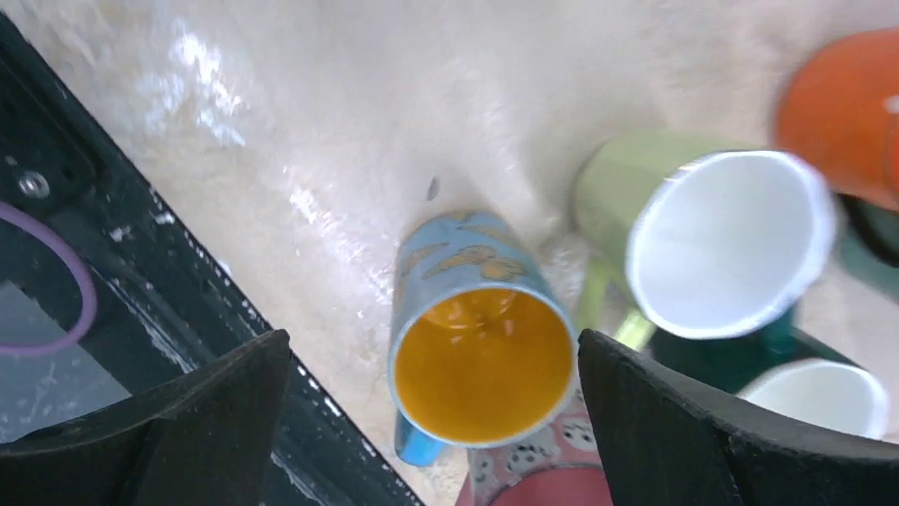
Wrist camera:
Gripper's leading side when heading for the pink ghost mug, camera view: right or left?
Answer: Right.
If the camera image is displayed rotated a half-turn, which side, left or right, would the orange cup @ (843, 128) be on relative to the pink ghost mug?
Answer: Left.
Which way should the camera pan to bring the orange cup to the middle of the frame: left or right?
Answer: Right.
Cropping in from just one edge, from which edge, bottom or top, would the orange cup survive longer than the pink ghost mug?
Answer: Bottom.
